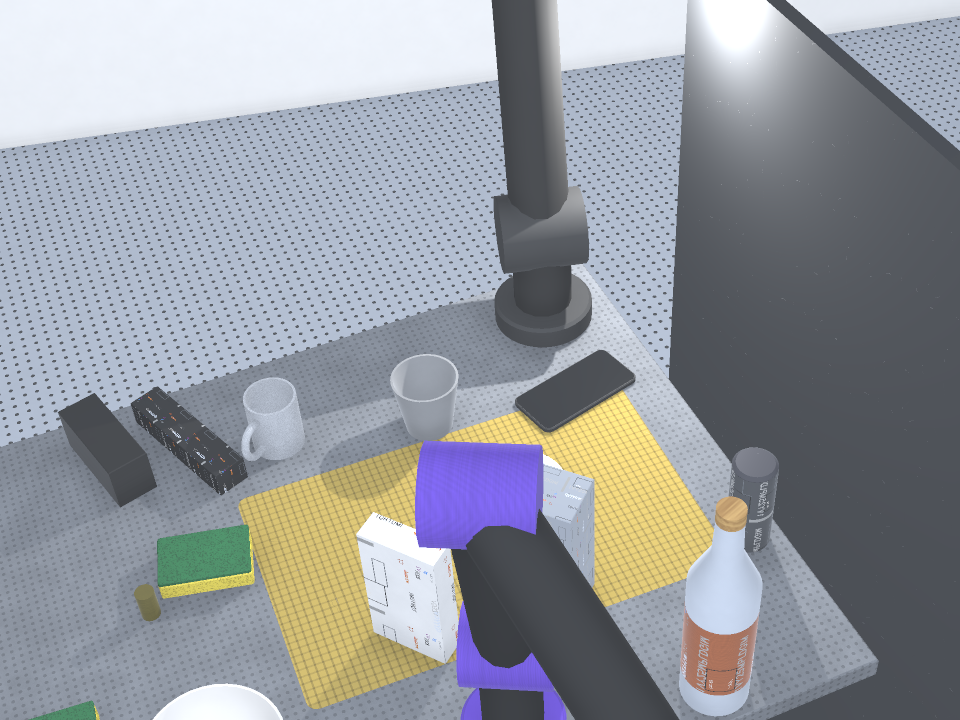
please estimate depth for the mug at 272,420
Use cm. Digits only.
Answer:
182
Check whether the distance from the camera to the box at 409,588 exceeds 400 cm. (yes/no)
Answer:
no
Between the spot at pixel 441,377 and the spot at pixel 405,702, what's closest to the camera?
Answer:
spot at pixel 405,702
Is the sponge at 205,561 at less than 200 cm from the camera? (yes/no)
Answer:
yes
